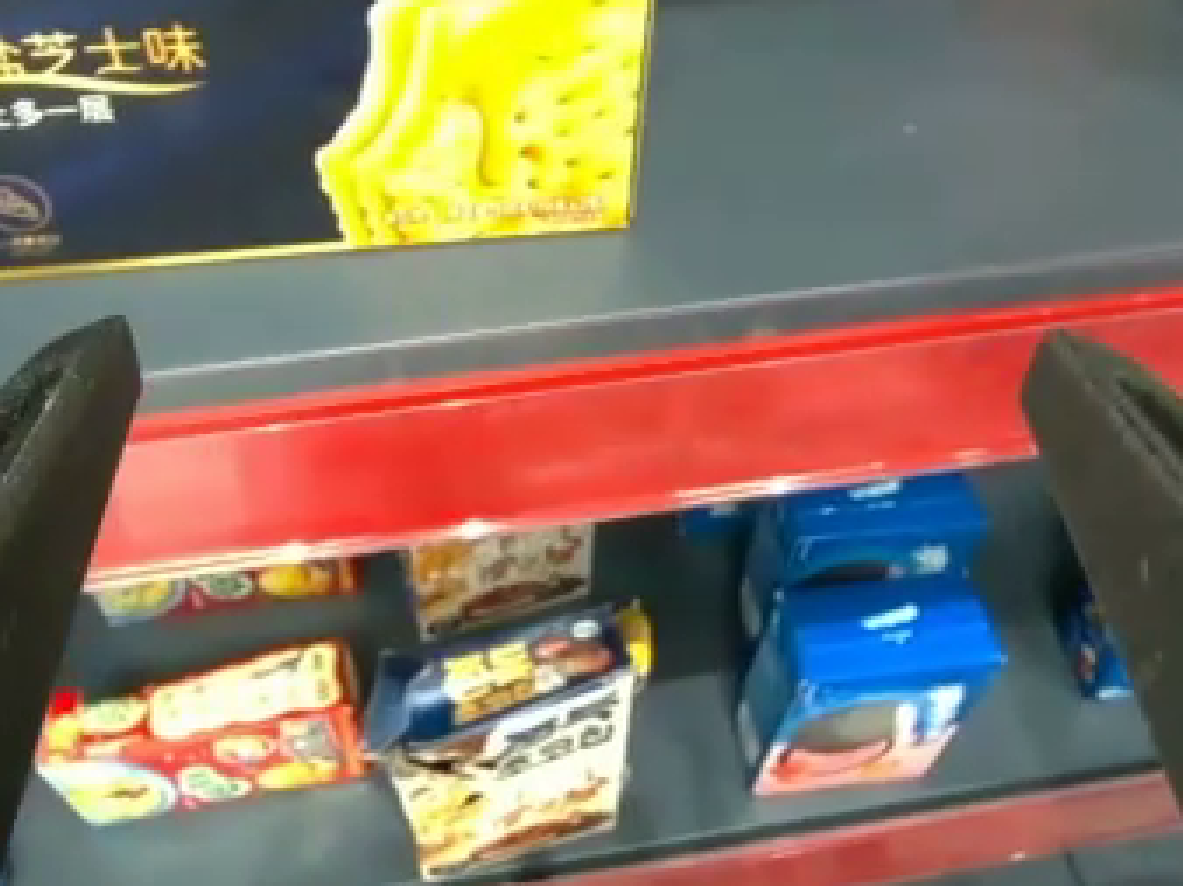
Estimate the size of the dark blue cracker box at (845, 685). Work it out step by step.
Real size ≈ 11.8 cm
Edge pixels: (742, 697), (999, 669)
Apparent size = √((999 − 742)² + (697 − 669)²) = 259 px
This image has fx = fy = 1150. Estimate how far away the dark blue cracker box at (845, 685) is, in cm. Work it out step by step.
Distance from the camera = focal length × real size / apparent size = 1150 × 11.8 / 259 = 52.4 cm
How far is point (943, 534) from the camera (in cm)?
53.2
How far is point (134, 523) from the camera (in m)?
0.26
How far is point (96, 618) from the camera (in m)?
0.65
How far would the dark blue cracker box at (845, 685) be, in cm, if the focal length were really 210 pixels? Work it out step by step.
Distance from the camera = focal length × real size / apparent size = 210 × 11.8 / 259 = 9.6 cm
